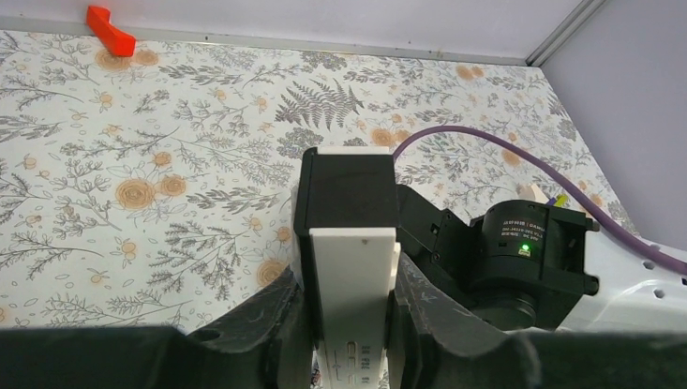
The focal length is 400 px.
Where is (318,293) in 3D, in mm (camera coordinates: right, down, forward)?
(-6, 25, 101)

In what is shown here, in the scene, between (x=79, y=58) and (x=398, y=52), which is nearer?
(x=79, y=58)

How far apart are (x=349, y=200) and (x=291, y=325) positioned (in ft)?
0.096

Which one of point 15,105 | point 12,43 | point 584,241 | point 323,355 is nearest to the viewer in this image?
point 323,355

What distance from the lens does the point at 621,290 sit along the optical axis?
0.231 metres

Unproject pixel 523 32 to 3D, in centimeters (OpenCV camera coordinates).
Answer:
(39.4, -35.4, 87.0)

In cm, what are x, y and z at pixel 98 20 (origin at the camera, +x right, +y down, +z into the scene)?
(-32.0, -22.8, 54.7)

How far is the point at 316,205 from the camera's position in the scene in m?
0.089

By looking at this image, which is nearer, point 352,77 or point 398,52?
point 352,77

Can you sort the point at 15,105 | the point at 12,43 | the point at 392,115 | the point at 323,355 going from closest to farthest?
the point at 323,355 → the point at 15,105 → the point at 12,43 → the point at 392,115

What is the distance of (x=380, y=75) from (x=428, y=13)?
0.493 ft

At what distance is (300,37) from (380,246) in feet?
2.201

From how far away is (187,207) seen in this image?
483 millimetres

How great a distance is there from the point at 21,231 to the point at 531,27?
94.5cm

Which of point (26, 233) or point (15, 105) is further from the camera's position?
point (15, 105)

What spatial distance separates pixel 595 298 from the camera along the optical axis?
234 millimetres

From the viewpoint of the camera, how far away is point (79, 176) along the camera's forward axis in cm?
45.9

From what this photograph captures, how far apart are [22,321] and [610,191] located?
0.951 m

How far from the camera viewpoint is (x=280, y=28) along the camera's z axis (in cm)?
66.9

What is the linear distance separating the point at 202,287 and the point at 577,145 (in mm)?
789

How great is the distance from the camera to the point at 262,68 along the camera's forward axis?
24.81 inches

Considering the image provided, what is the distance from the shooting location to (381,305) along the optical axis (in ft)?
0.343

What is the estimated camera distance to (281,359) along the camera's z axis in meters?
0.065
